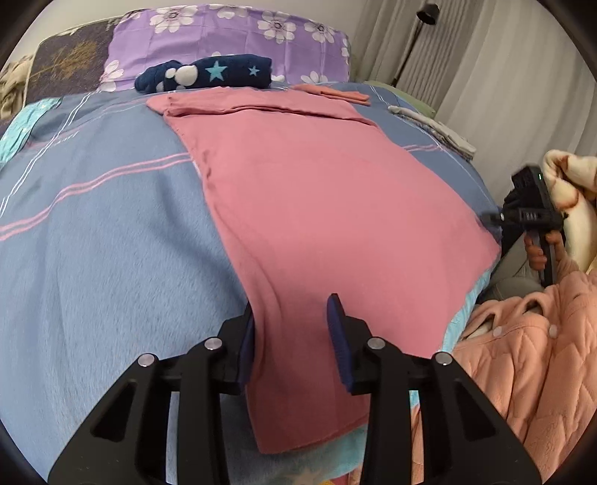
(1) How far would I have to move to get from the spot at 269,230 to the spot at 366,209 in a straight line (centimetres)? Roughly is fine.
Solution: I'd say 10 centimetres.
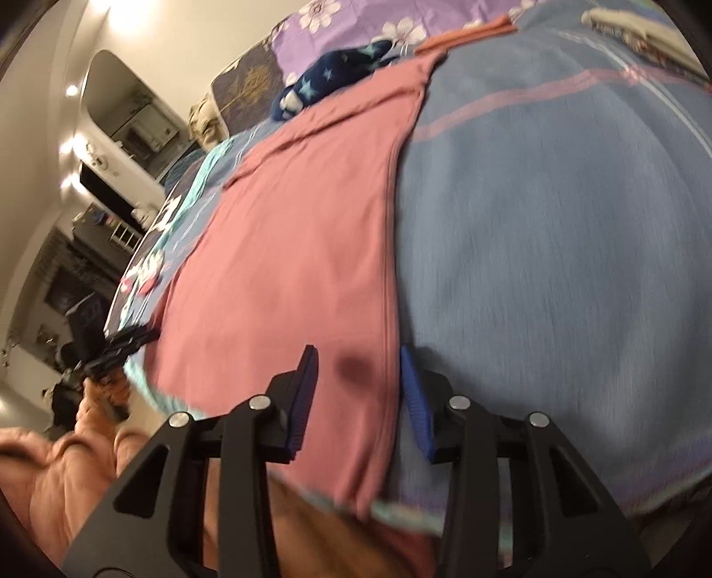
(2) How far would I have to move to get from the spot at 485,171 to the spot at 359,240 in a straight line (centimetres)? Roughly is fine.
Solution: I'd say 9 centimetres.
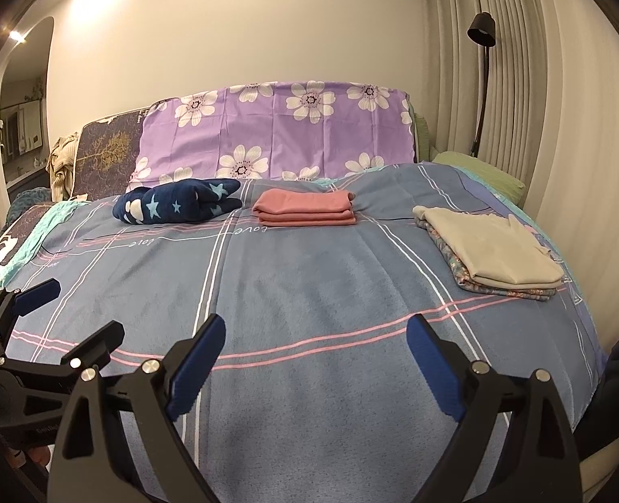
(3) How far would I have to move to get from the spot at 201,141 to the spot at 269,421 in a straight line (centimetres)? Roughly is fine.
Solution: I'd say 118 centimetres.
